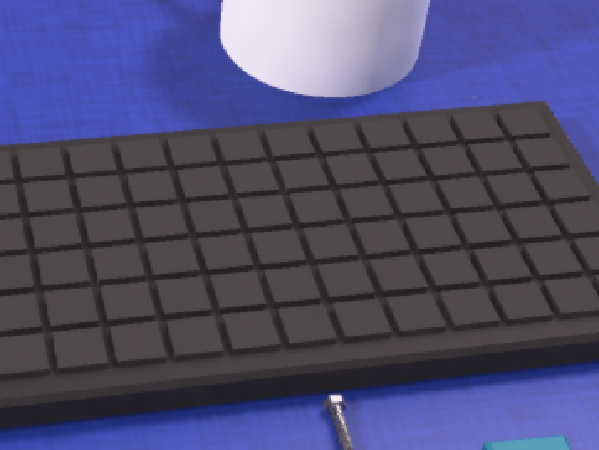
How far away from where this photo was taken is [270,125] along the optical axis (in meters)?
0.56

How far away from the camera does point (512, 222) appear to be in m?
0.53

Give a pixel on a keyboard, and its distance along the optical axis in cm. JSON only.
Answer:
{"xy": [104, 281], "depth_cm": 48.2}

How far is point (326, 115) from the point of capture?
0.59m

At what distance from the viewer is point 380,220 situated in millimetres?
524

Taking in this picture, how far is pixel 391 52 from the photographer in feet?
1.97

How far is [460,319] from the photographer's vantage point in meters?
0.49

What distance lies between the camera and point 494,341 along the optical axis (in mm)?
485

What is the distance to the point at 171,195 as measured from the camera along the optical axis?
51.8 cm

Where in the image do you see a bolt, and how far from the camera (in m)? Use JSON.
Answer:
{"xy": [341, 427], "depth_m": 0.460}
